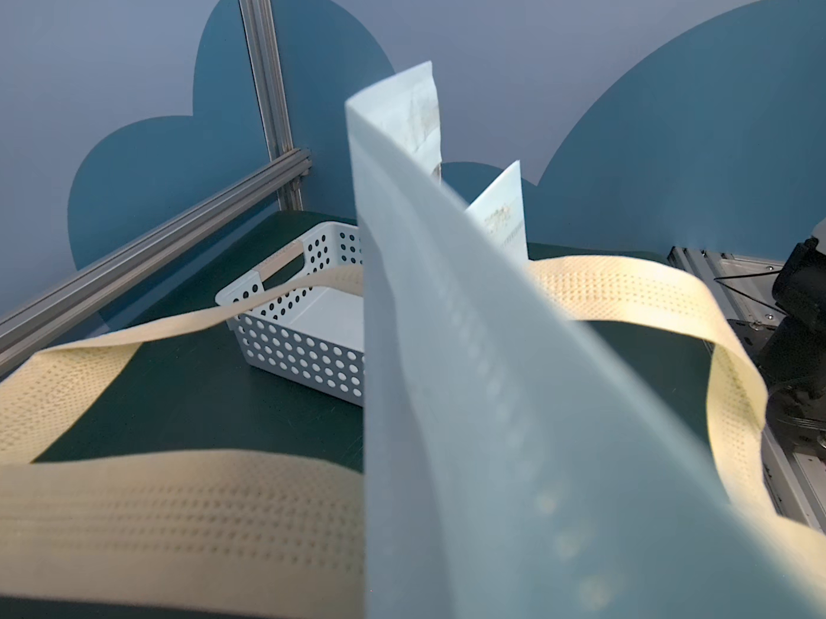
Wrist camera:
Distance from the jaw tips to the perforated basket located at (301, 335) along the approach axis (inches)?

10.4 in forward.

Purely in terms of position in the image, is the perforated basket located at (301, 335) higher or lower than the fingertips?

In the image, the perforated basket located at (301, 335) appears higher than the fingertips.

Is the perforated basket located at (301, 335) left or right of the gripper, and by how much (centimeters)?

Just about 11.3 cm left.

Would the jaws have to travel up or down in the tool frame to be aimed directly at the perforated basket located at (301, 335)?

The gripper should go down.

